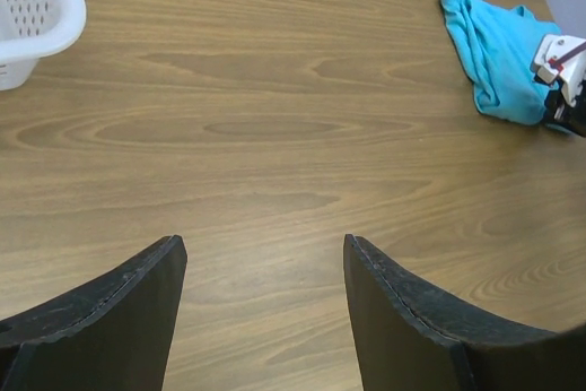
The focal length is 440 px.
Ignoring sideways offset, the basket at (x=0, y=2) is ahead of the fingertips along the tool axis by 260 mm.
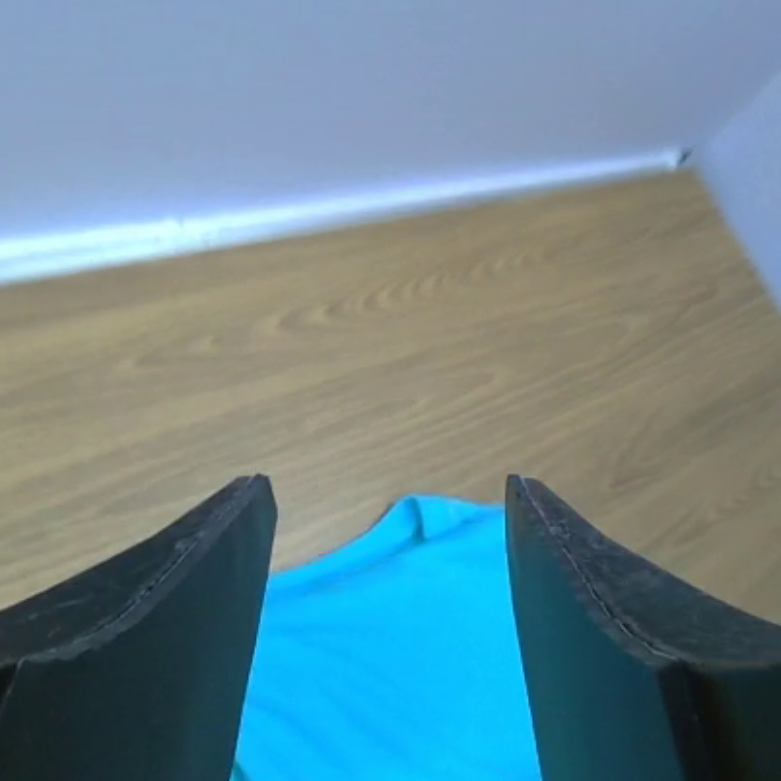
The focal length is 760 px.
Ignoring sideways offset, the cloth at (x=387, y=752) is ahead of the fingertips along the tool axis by 26 mm.
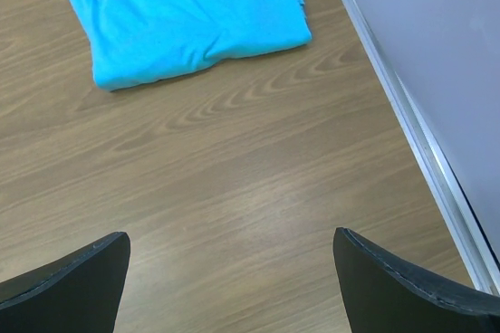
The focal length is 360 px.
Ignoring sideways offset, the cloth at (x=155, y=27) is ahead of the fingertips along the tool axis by 279 mm.
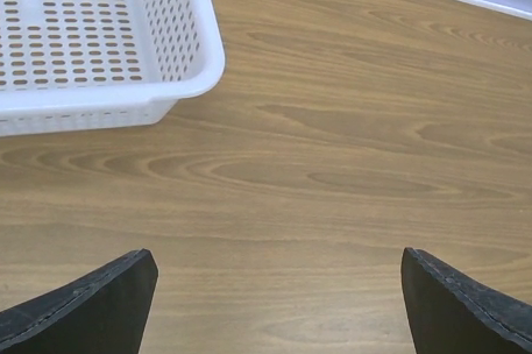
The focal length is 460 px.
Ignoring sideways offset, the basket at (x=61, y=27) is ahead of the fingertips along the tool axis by 308 mm.
